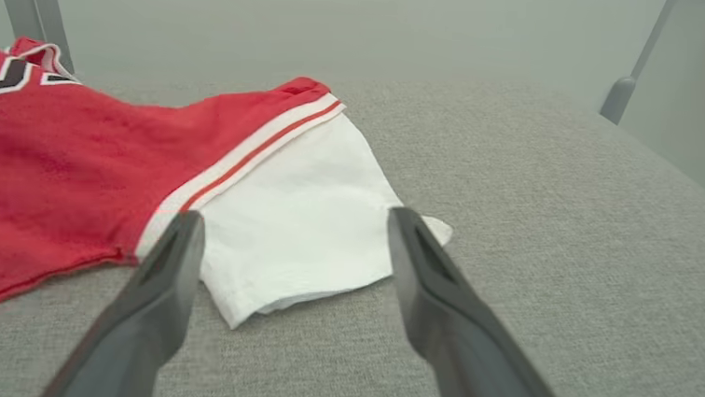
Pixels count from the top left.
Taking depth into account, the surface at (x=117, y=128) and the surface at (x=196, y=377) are 134 mm apart.
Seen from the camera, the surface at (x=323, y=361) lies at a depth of 193 mm.
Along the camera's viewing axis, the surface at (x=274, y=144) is 260 mm out.
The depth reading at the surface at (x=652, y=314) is 246 mm.
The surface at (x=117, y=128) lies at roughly 227 mm from the camera.
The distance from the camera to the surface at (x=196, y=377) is 177 mm.
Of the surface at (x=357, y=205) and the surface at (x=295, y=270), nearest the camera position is the surface at (x=295, y=270).
